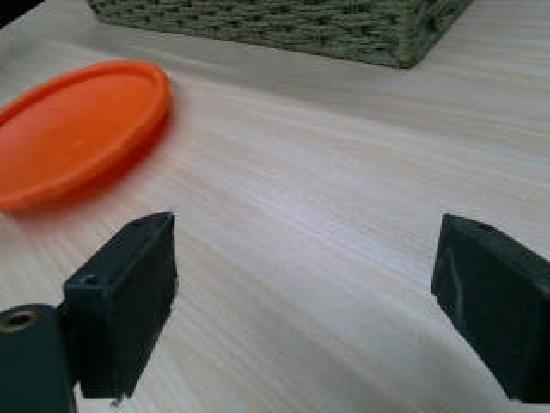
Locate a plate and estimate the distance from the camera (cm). column 62, row 133, 26.4 cm
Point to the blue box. No blue box in view, so I can't say.
